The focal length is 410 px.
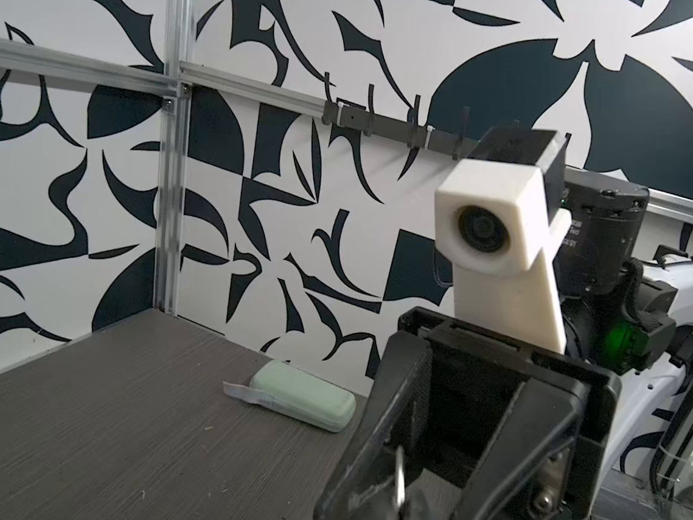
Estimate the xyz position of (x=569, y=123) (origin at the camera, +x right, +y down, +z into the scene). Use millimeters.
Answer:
(342, -194, 594)

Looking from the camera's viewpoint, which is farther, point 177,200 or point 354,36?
point 177,200

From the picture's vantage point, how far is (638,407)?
0.371 m

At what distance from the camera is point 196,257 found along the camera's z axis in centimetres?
92.4

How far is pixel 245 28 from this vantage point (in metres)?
0.775

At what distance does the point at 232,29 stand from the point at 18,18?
0.988 feet

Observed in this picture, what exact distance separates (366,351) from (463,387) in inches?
25.61

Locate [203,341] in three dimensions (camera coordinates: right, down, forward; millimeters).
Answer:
(-271, 150, 829)

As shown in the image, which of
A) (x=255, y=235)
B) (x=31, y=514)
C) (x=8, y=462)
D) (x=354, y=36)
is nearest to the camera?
(x=31, y=514)

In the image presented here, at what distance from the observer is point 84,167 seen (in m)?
0.739

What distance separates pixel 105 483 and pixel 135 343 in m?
0.310

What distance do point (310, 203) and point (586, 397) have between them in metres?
0.685

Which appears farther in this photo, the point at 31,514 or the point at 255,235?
the point at 255,235

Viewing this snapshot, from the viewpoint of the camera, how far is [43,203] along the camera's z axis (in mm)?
696

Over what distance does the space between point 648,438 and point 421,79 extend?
2.244 feet

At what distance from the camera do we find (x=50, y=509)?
1.553 feet

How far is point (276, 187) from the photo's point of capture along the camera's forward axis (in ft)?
2.673

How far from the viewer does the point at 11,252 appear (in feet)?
2.207

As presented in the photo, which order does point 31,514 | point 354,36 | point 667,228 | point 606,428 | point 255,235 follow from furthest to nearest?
point 255,235 → point 354,36 → point 667,228 → point 31,514 → point 606,428

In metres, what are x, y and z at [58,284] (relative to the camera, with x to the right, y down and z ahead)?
(-0.474, 0.041, 0.749)

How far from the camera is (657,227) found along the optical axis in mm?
570

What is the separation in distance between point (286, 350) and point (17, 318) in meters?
0.433

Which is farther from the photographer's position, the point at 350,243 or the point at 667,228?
the point at 350,243
